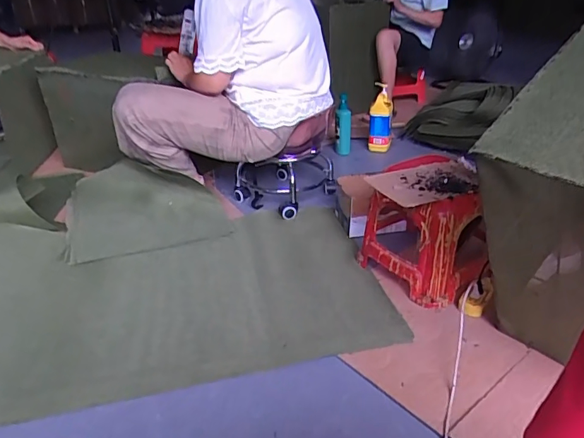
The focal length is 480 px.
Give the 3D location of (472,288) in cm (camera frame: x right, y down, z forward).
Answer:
(42.8, 16.6, 110.6)

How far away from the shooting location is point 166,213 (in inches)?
61.52

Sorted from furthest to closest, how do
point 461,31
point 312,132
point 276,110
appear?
point 461,31 > point 312,132 > point 276,110

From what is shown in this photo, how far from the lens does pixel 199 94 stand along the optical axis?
1.353m

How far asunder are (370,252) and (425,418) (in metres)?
0.496

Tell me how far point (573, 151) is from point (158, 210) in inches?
48.92

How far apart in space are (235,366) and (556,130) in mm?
771

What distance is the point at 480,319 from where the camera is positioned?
1.102 m

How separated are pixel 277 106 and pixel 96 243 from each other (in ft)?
2.075

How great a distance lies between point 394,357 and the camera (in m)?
1.010

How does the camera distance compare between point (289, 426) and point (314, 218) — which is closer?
point (289, 426)

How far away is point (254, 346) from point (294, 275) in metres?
0.257

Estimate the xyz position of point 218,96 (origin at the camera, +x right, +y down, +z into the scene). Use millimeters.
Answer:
(-209, -353, 1392)

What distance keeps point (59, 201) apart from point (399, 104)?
190.2 cm

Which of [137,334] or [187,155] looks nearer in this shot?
[137,334]

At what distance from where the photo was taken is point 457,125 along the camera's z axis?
204.6 cm

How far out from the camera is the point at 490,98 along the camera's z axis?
204.3cm

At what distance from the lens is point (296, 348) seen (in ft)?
3.470

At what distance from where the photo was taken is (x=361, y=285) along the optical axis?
122.7 centimetres

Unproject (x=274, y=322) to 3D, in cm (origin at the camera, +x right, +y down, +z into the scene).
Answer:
(-3.9, 24.3, 113.0)

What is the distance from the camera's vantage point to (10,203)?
1.427 metres

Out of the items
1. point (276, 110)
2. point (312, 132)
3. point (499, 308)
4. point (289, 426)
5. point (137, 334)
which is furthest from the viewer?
point (312, 132)

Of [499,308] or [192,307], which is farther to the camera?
[192,307]
